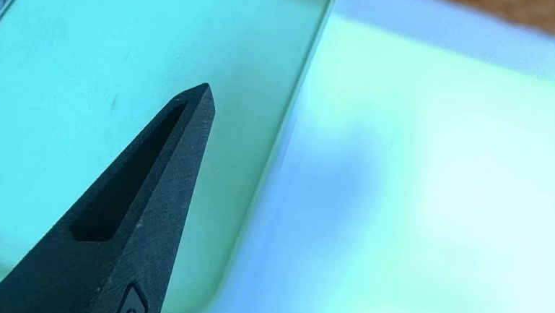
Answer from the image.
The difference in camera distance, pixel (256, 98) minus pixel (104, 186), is 21.7 centimetres.
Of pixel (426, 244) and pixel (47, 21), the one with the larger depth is pixel (47, 21).
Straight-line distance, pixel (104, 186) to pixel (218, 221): 19.9 centimetres.
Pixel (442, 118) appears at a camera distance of 29.6 centimetres.
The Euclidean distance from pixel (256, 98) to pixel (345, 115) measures 5.8 centimetres.
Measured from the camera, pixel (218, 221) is 28.6 centimetres away.
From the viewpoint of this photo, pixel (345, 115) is 30.1 centimetres away.
